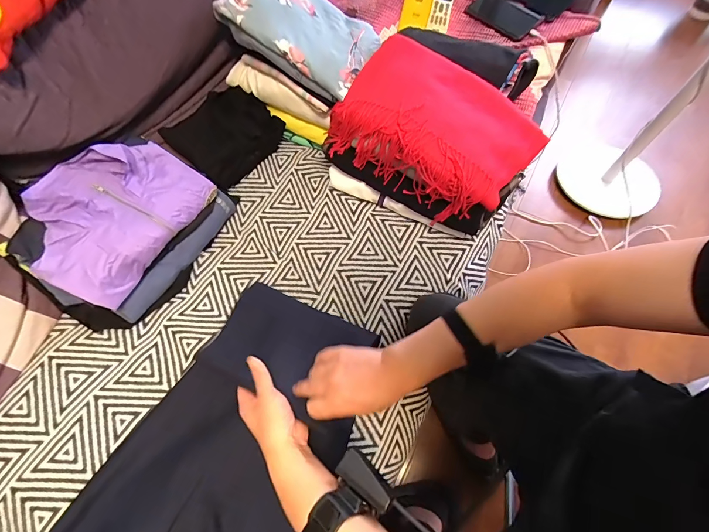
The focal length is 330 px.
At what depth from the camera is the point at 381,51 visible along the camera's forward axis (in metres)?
0.663

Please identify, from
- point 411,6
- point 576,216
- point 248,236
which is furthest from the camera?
point 576,216

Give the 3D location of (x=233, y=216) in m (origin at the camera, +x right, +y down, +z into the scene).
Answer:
(-0.269, -0.110, 0.731)

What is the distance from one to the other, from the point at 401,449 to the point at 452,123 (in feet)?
1.826

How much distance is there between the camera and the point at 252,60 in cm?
71.8

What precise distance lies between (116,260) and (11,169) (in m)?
0.349

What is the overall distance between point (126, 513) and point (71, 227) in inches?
17.05

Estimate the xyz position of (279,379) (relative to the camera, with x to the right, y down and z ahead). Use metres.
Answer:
(-0.121, 0.181, 0.525)

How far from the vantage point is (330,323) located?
1.864 feet

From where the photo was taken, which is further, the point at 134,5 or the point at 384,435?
the point at 134,5

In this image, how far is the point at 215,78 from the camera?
756 mm

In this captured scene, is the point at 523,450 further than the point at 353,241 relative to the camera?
No

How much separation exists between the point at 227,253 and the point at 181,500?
0.425 meters

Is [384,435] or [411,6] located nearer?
[384,435]

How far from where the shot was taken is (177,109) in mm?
741

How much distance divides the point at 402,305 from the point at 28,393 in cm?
63.3

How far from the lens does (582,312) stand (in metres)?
0.350

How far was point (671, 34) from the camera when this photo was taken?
1.627 metres

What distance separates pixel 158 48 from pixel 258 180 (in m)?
0.307

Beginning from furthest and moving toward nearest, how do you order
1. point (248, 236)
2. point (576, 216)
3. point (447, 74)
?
point (576, 216)
point (248, 236)
point (447, 74)

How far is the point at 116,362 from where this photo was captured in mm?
569

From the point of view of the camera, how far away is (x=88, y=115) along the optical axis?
2.002ft

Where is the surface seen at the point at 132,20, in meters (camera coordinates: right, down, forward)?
(-0.418, -0.462, 0.618)
